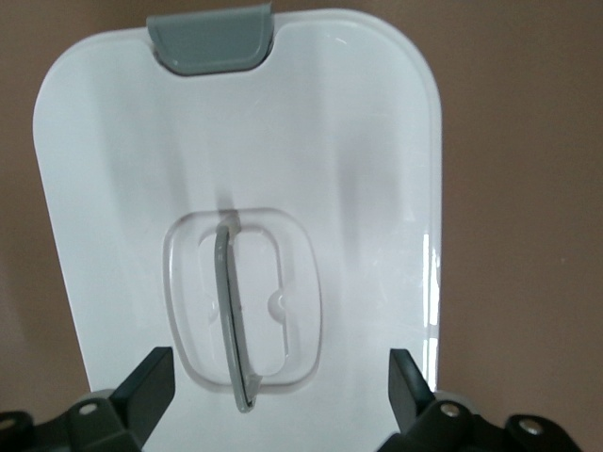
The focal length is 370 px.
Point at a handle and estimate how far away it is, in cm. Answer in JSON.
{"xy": [246, 380], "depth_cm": 22.9}
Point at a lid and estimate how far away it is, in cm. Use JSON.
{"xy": [260, 198], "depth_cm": 20.6}
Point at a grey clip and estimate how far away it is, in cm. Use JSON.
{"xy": [220, 40], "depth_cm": 18.2}
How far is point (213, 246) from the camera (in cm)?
21.6
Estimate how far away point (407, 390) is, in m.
0.120
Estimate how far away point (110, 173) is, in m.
0.210
